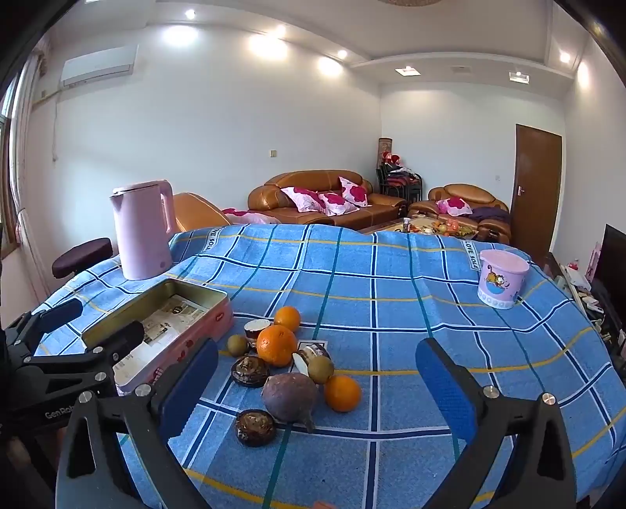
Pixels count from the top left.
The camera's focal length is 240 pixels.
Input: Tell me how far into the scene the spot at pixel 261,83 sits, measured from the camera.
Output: 220.0 cm.
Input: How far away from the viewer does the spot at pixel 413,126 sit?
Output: 357.4 cm.
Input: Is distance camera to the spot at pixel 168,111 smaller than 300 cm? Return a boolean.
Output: True
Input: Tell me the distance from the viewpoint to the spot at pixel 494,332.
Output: 28.1 cm.
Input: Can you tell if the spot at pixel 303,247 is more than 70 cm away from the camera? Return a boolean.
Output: False
